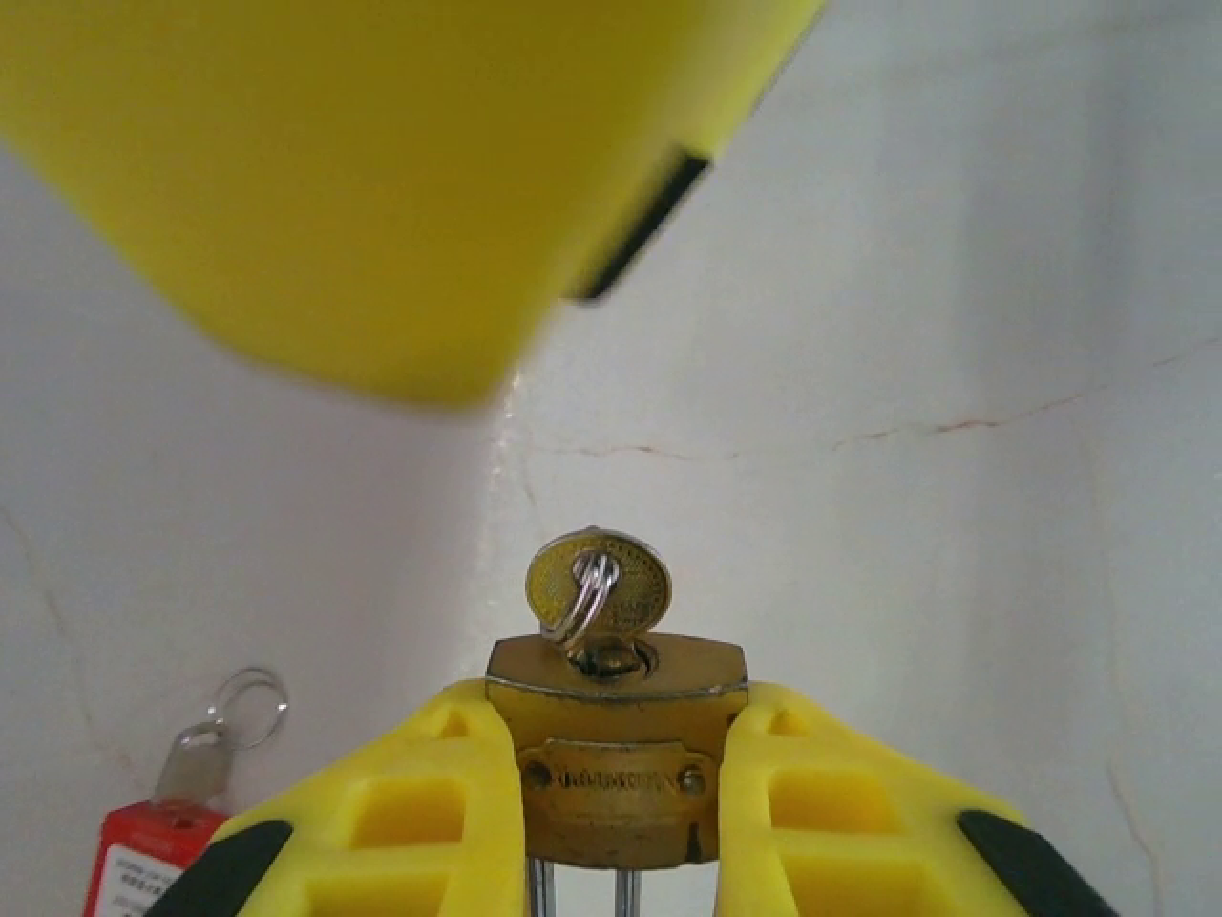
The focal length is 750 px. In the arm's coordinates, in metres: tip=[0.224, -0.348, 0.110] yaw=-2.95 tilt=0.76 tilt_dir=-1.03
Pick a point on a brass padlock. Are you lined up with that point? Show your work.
Brass padlock: at (615, 765)
Spot straight below the gripper: (624, 737)
Gap right in the image ≈ 0.003 m
Gap up in the image ≈ -0.002 m
Image right, in the arm's axes = (cos(yaw), sin(yaw)) = (cos(-2.95), sin(-2.95)) = (-0.982, -0.190)
Image up, in the arm's axes = (-sin(yaw), cos(yaw)) = (0.190, -0.982)
Move = gap right × image right + gap up × image up = 0.003 × (-0.982, -0.190) + (-0.002) × (0.190, -0.982) = (-0.003, 0.001) m
Goal = tip + move = (0.224, -0.348) + (-0.003, 0.001) = (0.221, -0.347) m
Distance to move = √((-0.003)² + 0.001²) = 0.003 m
Lined up (within 0.02 m)? 0.003 < 0.02, so yes
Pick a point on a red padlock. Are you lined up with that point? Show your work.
Red padlock: at (159, 864)
Spot straight below the gripper: (624, 737)
Gap right in the image ≈ -0.152 m
Gap up in the image ≈ -0.043 m
Image right, in the arm's axes = (cos(yaw), sin(yaw)) = (cos(-2.95), sin(-2.95)) = (-0.982, -0.190)
Image up, in the arm's axes = (-sin(yaw), cos(yaw)) = (0.190, -0.982)
Move = gap right × image right + gap up × image up = -0.152 × (-0.982, -0.190) + (-0.043) × (0.190, -0.982) = (0.141, 0.071) m
Goal = tip + move = (0.224, -0.348) + (0.141, 0.071) = (0.365, -0.277) m
Distance to move = √(0.141² + 0.071²) = 0.158 m
Lined up (within 0.02 m)? 0.158 ≥ 0.02, so no
